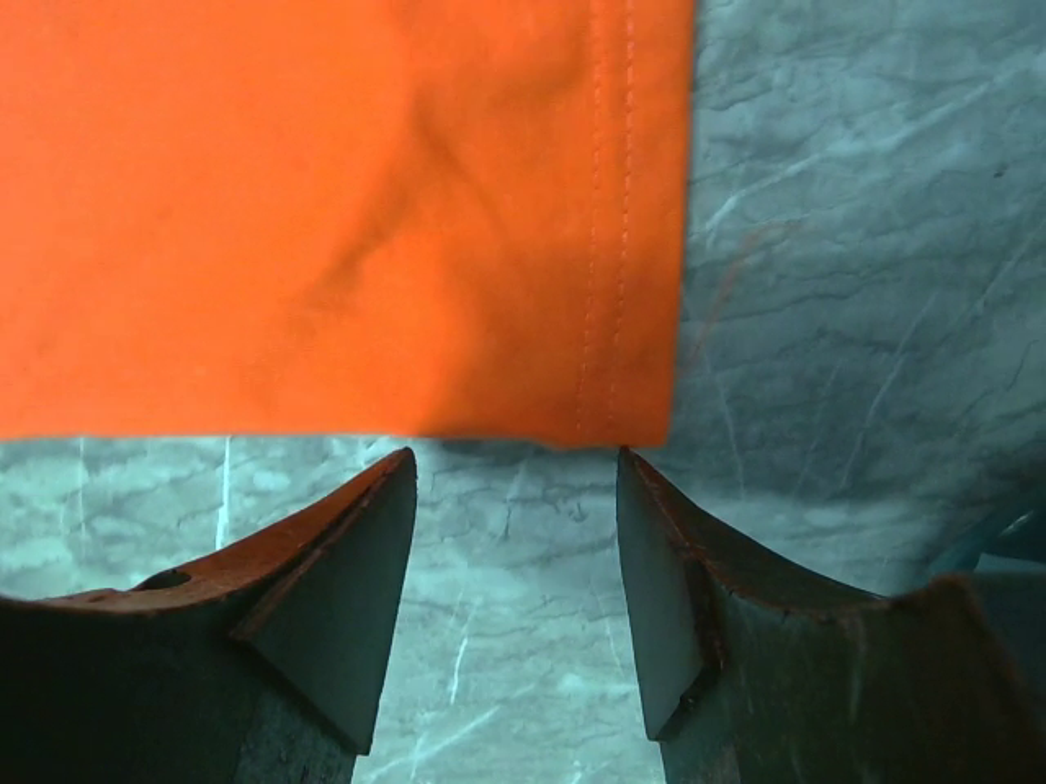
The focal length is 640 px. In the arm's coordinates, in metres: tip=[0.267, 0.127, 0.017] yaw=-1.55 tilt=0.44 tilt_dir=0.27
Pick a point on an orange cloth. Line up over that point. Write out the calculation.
Orange cloth: at (291, 216)
Where the gripper would land: (519, 447)
Error right in the image: about -0.047 m
Error up in the image: about 0.056 m
Image right, in the arm's axes = (cos(yaw), sin(yaw)) = (cos(-1.55), sin(-1.55)) = (0.021, -1.000)
Image up, in the arm's axes = (-sin(yaw), cos(yaw)) = (1.000, 0.021)
Move = error right * image right + error up * image up = -0.047 * (0.021, -1.000) + 0.056 * (1.000, 0.021) = (0.055, 0.048) m
Target = tip + move = (0.267, 0.127) + (0.055, 0.048) = (0.322, 0.175) m
Length of the move = sqrt(0.055^2 + 0.048^2) = 0.073 m
Already lined up (within 0.02 m)? 0.073 >= 0.02, so no
